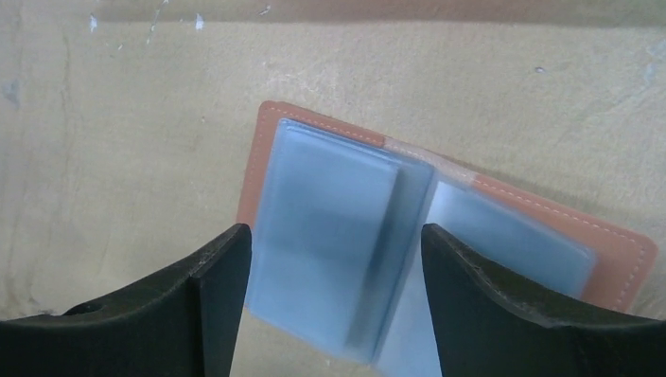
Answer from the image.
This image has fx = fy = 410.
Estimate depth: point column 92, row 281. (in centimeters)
26.0 centimeters or so.

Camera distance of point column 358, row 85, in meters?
The depth is 0.173 meters.

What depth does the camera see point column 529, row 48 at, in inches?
Its depth is about 5.8 inches.

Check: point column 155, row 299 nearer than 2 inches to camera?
Nope.

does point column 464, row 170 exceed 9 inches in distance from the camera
Nope.

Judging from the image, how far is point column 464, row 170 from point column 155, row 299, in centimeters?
roughly 12.4 centimeters

